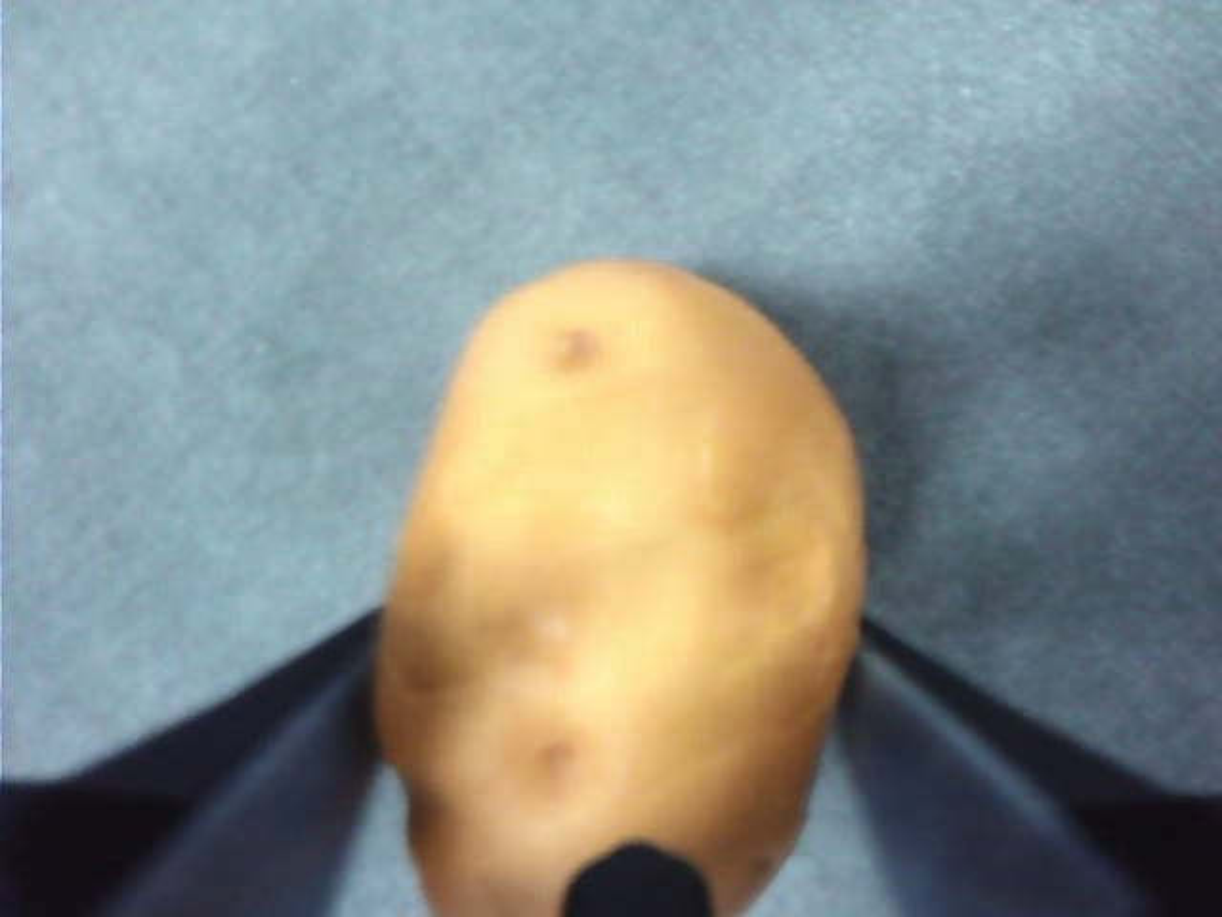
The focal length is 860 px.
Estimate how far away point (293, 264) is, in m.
0.151
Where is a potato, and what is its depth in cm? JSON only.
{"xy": [632, 497], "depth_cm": 8.6}
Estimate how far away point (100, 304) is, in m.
0.156
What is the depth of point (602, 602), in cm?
8.3
